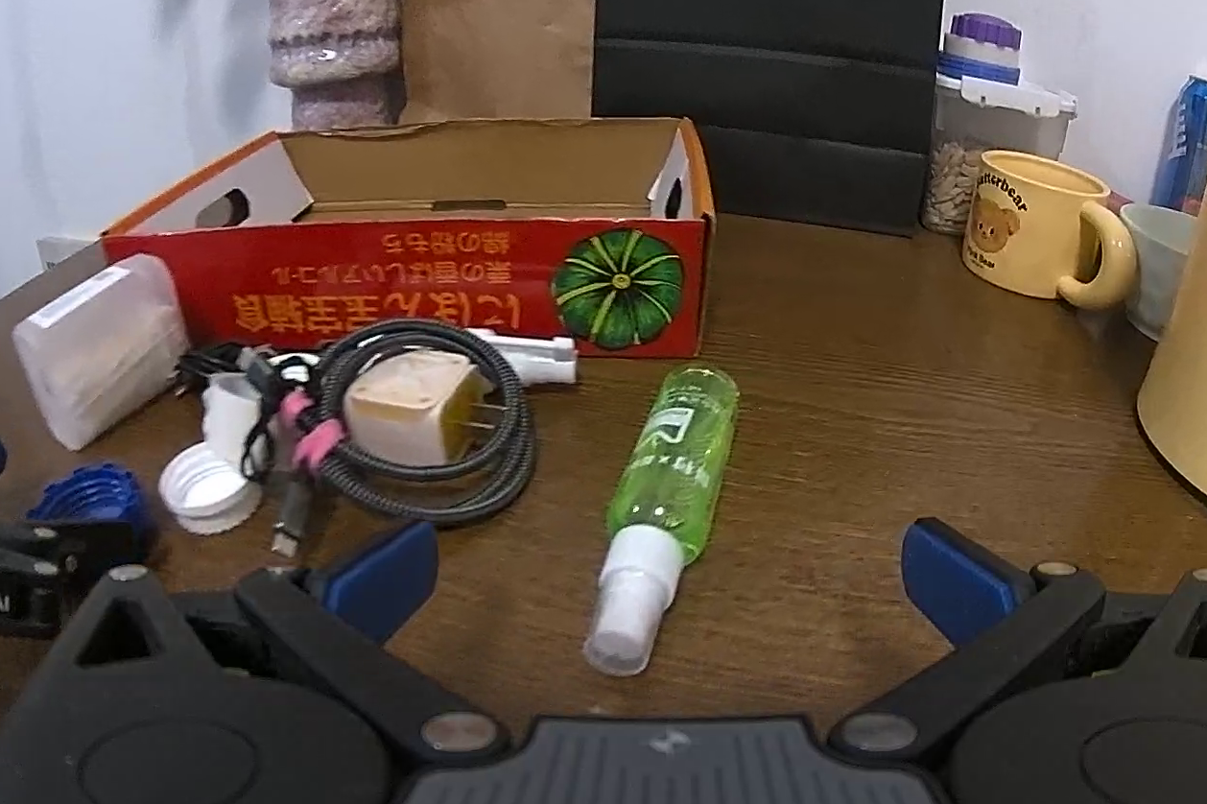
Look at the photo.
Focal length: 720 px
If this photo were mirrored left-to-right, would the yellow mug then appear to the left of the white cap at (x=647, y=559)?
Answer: yes
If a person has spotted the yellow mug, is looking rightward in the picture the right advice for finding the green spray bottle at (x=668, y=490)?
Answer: no
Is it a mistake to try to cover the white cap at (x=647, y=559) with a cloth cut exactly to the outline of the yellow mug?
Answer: no
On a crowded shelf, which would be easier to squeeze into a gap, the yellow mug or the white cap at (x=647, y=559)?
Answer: the white cap
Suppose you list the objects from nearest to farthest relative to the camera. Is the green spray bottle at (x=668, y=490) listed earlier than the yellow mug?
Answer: yes
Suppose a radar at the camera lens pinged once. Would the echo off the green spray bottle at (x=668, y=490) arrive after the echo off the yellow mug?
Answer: no
